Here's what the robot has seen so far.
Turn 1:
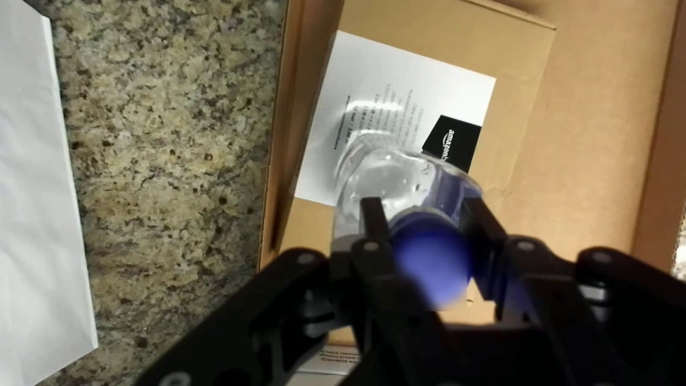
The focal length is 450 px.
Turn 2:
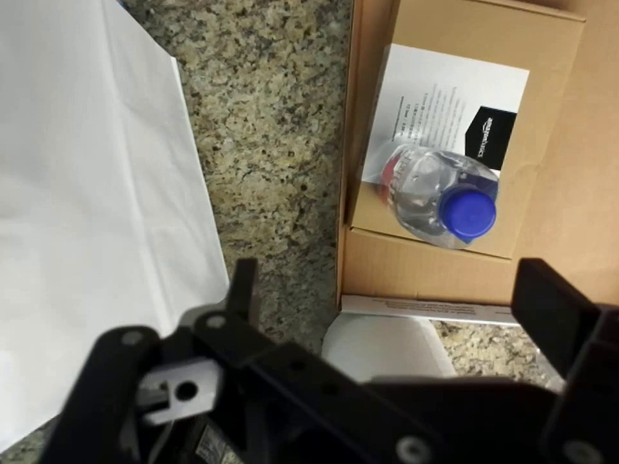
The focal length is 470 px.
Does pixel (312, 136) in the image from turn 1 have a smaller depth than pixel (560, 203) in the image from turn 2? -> Yes.
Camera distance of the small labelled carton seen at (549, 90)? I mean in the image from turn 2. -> Roughly 0.431 m.
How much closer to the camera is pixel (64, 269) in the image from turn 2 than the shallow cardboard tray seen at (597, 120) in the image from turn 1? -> 0.159 m.
